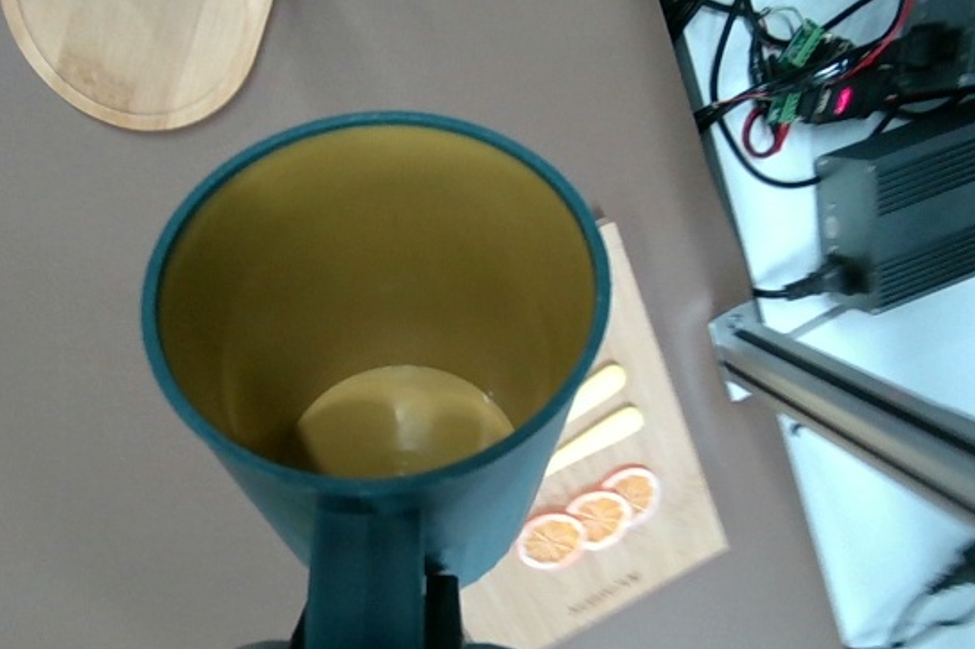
<question>In a Cartesian frame with y pointing up over the image, would subtracting the y of the handle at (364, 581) from the y of the cup give a positive or negative number?</question>
<answer>positive</answer>
<question>With only the camera's flash as light, would the handle receive less flash light than the cup?</question>
<answer>no</answer>
